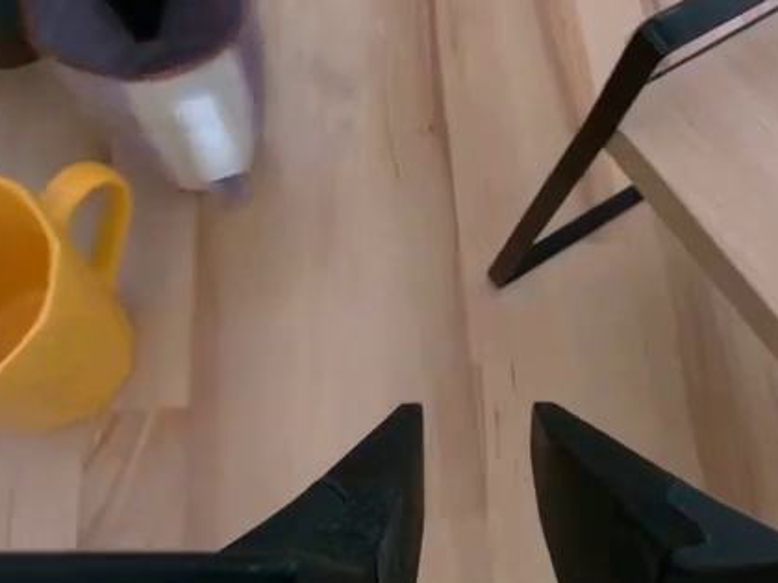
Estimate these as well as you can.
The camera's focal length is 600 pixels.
If fog creeps into the image from the top edge, which of the lavender ribbed mug @ column 149, row 47 or the handle @ column 87, row 176 is swallowed first?

the lavender ribbed mug

Would the NumPy slice img[:, img.shape[1] // 2:] include the lavender ribbed mug @ column 149, row 47?

no

Were the lavender ribbed mug @ column 149, row 47 dragged directly toward the gripper, would it drift right or left in this view?

right

